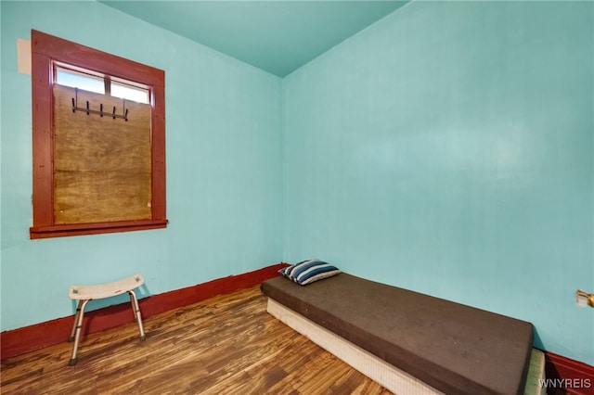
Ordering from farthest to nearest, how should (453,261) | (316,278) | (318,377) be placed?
1. (316,278)
2. (453,261)
3. (318,377)

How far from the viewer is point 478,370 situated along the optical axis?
1.19m

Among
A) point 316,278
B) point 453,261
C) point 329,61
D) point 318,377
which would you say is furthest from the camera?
point 329,61

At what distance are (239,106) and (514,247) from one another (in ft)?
10.0

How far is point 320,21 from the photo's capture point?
93.4 inches

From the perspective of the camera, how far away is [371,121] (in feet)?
8.13

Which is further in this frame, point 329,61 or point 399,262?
point 329,61

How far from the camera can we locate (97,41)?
83.7 inches

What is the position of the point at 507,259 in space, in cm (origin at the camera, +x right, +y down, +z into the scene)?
(150, 44, 170)

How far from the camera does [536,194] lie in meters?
1.60

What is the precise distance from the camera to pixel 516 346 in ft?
4.51

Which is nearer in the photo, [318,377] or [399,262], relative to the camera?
[318,377]

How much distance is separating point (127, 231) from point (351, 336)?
2171 millimetres

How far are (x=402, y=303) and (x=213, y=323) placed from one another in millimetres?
1687

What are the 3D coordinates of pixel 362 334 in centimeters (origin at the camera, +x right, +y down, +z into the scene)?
(43, 89, 156)

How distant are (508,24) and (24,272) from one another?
13.2ft

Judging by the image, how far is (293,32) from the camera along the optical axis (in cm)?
253

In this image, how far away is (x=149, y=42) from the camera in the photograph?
2.40 meters

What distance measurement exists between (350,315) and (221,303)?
1548 millimetres

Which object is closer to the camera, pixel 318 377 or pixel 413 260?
pixel 318 377

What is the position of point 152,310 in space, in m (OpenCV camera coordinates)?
(-1.44, 1.12, 2.38)

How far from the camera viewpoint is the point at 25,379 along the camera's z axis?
1.56m

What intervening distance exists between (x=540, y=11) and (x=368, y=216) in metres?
1.91
